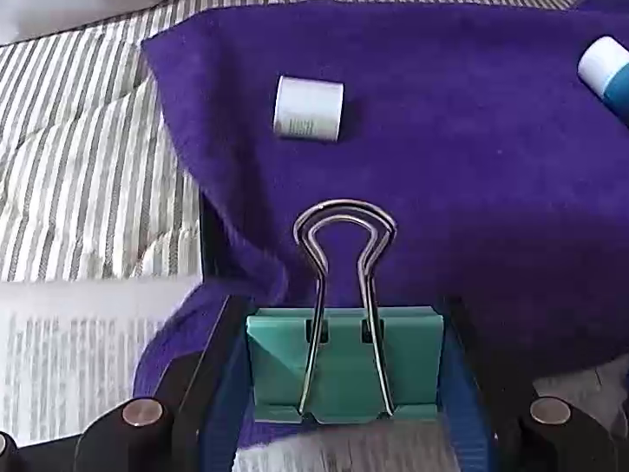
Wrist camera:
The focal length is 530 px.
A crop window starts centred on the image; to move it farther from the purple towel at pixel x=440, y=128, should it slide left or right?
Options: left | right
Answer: left
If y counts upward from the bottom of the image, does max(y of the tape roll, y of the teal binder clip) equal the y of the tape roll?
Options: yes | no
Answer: yes
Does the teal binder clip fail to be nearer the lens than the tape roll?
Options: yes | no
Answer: no
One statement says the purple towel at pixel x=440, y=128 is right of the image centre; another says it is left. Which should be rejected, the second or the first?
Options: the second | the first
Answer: the second
